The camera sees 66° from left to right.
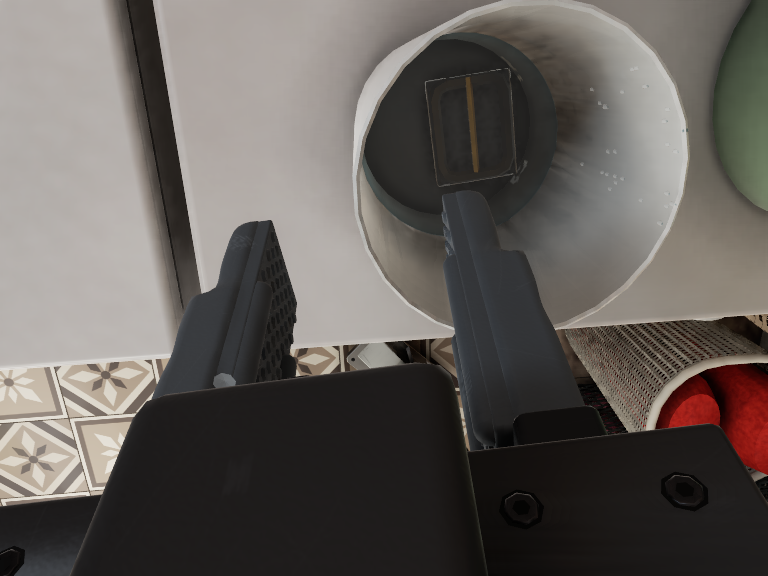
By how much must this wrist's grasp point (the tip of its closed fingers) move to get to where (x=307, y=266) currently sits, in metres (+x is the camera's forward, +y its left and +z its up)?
(0.167, 0.037, 0.002)

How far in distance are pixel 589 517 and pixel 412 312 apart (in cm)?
27.7

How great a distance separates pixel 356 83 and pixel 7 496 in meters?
1.486

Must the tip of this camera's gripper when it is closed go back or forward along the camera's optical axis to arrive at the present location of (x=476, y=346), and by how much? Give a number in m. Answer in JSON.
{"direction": "back", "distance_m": 0.055}

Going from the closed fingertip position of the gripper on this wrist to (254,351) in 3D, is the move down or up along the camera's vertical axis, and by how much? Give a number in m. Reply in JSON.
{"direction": "down", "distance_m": 0.022}

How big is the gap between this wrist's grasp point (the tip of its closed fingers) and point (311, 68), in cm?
16.5

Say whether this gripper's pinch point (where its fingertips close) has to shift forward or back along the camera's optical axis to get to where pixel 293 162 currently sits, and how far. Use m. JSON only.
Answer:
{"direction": "forward", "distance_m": 0.146}

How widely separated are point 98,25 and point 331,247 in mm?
151

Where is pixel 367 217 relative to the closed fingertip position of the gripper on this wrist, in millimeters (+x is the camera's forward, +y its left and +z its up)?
(38, 0, 14)

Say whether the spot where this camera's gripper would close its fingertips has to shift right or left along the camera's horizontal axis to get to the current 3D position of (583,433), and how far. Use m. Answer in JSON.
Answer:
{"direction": "right", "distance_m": 0.033}

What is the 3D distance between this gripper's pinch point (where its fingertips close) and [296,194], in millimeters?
162

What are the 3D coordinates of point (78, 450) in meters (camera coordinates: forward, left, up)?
(1.336, 0.686, -0.365)

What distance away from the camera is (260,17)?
27.8 centimetres

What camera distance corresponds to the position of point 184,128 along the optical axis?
0.962 feet

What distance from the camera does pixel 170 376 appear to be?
10.7 centimetres

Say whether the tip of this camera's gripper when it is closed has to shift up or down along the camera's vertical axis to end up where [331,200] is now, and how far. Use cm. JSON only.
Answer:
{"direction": "up", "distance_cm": 3.6}

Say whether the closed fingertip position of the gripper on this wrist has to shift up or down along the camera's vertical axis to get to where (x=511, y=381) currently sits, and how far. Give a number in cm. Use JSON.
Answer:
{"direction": "down", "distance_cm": 2.4}

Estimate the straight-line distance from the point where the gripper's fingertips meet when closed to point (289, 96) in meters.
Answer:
0.164

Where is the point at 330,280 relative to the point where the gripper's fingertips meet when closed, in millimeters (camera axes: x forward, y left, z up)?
(171, 25, -6)

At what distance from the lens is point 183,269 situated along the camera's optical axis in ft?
1.184
